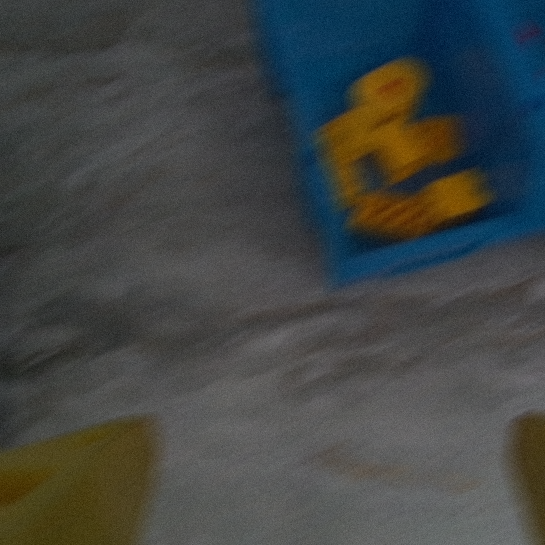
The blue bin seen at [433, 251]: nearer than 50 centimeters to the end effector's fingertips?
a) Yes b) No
a)
